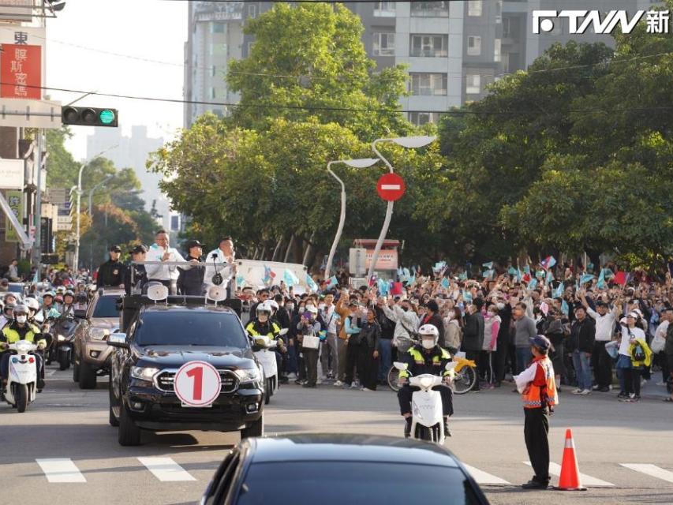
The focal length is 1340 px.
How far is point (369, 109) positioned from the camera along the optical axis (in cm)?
7098

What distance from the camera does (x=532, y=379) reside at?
13.3 metres

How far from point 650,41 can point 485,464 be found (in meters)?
32.7

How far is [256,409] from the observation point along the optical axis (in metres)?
15.1

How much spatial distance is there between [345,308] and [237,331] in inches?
436

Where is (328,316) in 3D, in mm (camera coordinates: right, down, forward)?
(-163, 1314, 27785)

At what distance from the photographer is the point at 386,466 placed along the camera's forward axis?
20.3 ft

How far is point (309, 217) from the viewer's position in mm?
60800

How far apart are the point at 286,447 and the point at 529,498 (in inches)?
259

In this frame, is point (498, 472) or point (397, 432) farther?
point (397, 432)

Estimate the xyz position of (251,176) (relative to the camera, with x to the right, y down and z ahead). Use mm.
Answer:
(-3943, -3524, 62208)

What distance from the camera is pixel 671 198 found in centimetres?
4262

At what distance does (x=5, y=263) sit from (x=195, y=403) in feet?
216

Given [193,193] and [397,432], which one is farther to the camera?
[193,193]

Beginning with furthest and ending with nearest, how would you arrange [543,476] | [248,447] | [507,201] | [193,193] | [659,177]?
[193,193] → [507,201] → [659,177] → [543,476] → [248,447]

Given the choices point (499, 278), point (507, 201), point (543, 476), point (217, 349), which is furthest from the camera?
point (507, 201)

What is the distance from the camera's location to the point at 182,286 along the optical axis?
65.9 ft

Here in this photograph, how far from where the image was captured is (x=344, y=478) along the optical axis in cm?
606

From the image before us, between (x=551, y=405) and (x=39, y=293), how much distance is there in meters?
28.2

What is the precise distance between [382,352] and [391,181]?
17.6 m

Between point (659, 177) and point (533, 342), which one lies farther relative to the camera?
point (659, 177)

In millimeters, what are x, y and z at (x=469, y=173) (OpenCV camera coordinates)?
(5534, -3292, 55687)

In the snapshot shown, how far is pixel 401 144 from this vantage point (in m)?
42.4
